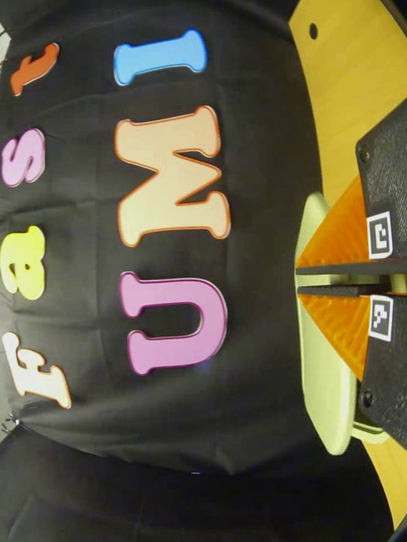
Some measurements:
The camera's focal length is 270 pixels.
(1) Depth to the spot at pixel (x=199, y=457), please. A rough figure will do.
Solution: 731 mm
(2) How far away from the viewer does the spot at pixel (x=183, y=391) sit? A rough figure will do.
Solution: 727 mm
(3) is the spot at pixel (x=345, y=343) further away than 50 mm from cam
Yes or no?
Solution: Yes
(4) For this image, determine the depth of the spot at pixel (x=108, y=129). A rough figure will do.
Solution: 593 mm
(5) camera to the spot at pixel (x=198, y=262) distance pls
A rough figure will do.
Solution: 659 mm
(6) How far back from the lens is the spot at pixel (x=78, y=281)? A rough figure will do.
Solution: 648 mm
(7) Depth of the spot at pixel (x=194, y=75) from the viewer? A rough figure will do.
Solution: 569 mm
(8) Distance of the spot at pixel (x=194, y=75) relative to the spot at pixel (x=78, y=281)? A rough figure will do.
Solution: 671 mm
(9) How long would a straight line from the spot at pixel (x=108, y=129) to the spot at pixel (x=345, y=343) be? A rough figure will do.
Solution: 733 mm
